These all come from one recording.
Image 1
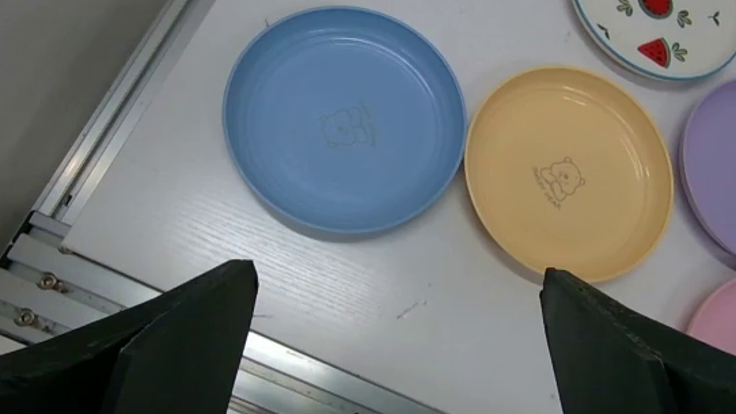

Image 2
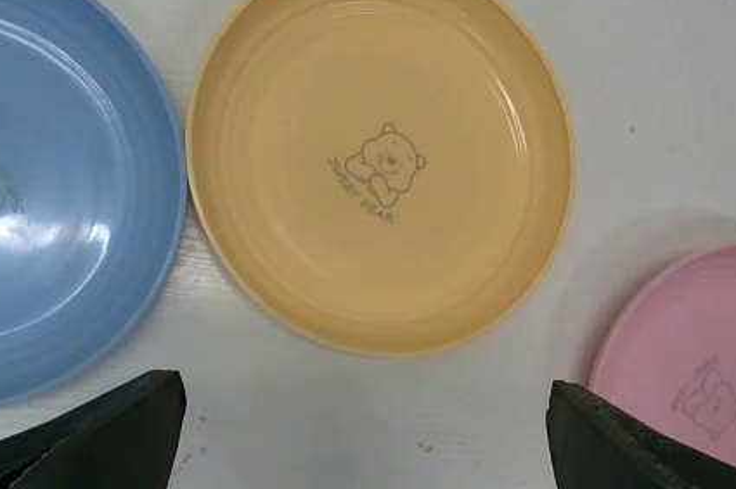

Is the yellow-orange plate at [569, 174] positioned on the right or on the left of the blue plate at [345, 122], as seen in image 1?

Right.

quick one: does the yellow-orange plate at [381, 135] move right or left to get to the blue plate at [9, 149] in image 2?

Left.

